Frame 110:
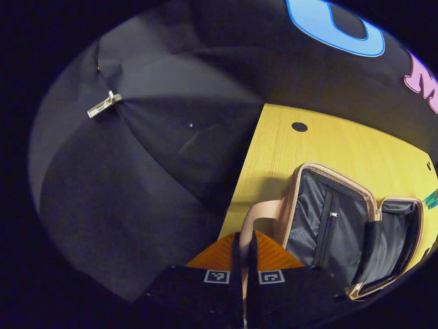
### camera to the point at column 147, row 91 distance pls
31 centimetres

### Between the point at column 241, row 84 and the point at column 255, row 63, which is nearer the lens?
the point at column 255, row 63

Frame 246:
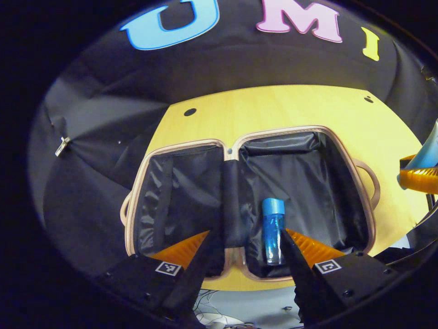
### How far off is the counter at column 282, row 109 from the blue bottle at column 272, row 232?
42 centimetres

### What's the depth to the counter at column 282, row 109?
43 centimetres

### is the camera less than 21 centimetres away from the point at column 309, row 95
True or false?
false

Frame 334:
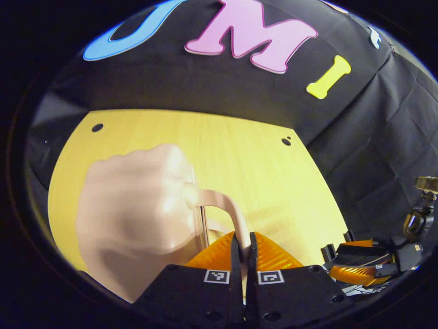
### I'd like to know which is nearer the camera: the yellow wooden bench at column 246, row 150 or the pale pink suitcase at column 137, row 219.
the pale pink suitcase

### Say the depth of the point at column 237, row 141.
54 centimetres

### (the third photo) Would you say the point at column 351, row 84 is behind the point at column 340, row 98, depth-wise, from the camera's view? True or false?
false

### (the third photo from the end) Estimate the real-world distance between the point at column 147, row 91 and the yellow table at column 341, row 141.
60 centimetres

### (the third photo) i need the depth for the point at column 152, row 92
42 centimetres

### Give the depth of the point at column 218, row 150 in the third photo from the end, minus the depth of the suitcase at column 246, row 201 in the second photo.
29 centimetres

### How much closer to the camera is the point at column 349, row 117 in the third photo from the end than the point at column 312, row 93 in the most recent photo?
11 centimetres

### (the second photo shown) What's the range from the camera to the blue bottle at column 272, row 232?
20 centimetres

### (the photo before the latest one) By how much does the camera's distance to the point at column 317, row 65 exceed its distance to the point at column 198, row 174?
7 centimetres

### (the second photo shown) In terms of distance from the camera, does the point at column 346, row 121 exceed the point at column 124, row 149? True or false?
false

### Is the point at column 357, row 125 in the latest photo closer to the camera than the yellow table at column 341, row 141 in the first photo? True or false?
false

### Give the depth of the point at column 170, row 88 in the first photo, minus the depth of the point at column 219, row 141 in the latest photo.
-18 centimetres

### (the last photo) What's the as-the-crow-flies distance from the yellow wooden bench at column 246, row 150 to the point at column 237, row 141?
6 centimetres

